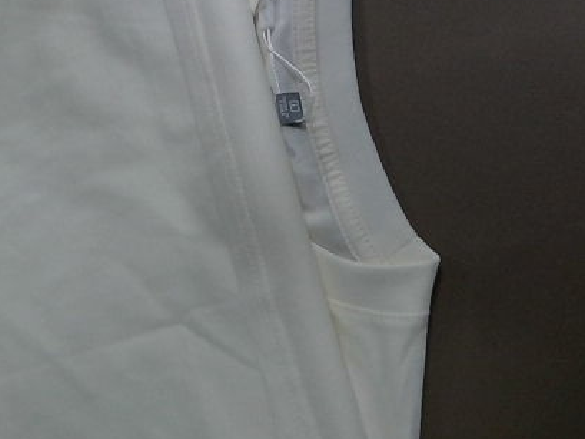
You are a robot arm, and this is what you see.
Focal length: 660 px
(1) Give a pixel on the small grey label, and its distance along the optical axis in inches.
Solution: (x=291, y=106), 12.0 inches
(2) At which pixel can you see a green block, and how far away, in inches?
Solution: Green block not visible
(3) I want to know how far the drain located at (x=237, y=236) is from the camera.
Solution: Can't see any drain
